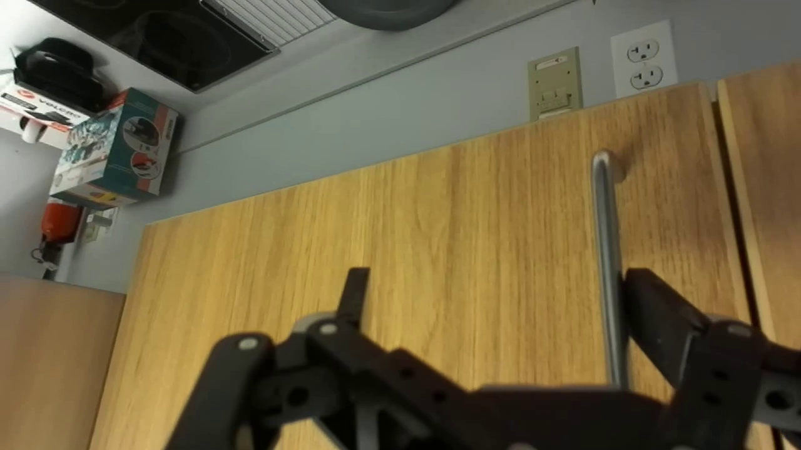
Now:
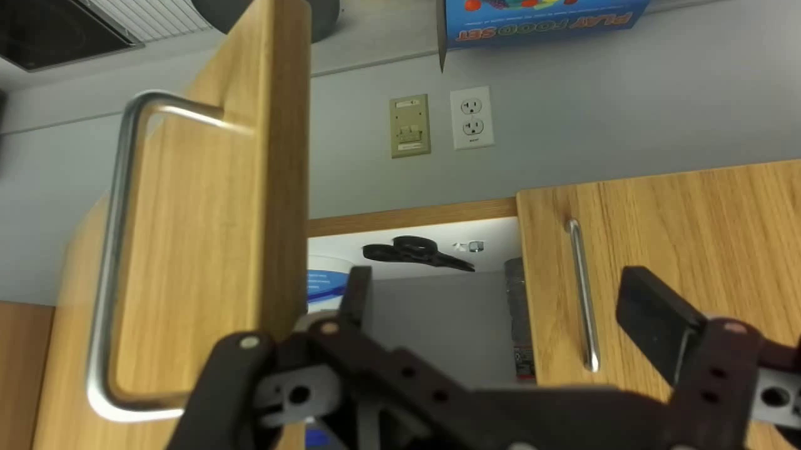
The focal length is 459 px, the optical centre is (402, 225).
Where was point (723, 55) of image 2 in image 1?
out of view
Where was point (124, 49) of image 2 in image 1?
[263, 57]
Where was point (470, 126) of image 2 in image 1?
[642, 77]
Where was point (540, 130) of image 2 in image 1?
[759, 65]
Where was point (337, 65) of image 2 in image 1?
[466, 35]
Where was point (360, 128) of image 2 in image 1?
[492, 101]
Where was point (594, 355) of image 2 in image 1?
out of view
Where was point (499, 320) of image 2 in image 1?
hidden
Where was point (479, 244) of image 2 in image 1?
hidden
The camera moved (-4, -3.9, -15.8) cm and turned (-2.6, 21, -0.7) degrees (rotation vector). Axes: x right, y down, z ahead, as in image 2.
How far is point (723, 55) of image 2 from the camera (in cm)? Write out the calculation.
Match in image 1: out of view, so can't triangulate
Estimated depth ≈ 71.9 cm
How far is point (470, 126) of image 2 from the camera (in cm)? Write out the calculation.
Match in image 1: (642, 77)
Lens distortion: small
With the camera's turn undone = (642, 77) rotated by (2.6, -21, 0.7) degrees = (459, 73)
Disparity in y = 73 - 126 = -53 px
Pixels from centre = 73 - 225 = -152 px
Depth = (focal length × move down - pixels from centre × move ahead) / disparity = (459 × (-3.9) - (-152) × (-15.8)) / (-53) = (-1790.1 - 2401.6) / (-53) = -4191.7 / (-53) = 79.1 cm
